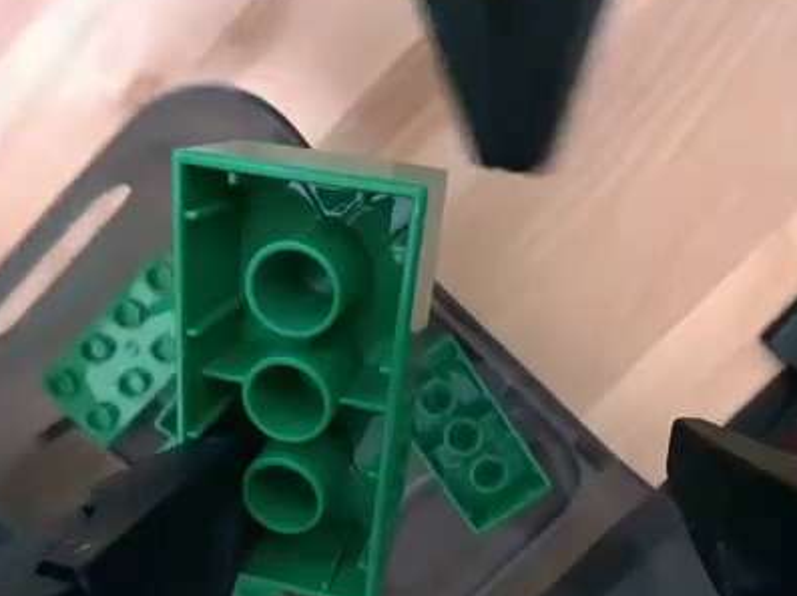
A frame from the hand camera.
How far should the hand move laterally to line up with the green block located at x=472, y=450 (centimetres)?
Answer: 1.4 centimeters right
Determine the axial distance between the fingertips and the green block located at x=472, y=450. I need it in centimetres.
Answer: 10.0 centimeters
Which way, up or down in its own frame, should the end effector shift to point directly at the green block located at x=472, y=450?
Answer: down
